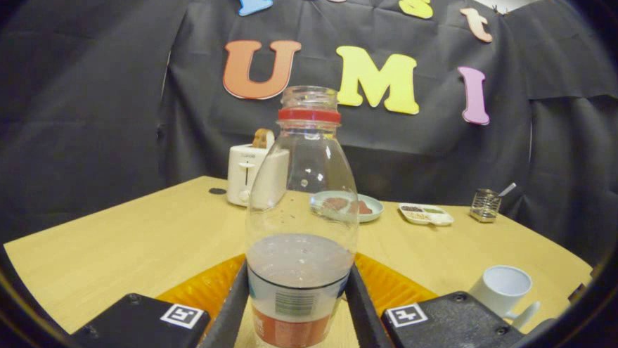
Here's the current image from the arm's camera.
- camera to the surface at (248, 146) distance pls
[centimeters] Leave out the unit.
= 62.6
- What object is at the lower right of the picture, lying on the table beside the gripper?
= a white mug
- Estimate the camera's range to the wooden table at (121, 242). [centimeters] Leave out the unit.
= 28.8
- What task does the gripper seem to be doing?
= holding a plastic bottle
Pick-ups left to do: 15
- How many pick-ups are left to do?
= 15 pick-ups
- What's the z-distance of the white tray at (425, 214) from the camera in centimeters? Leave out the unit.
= 59.6
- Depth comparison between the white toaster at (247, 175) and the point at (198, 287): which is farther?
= white toaster
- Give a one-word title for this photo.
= Grasp
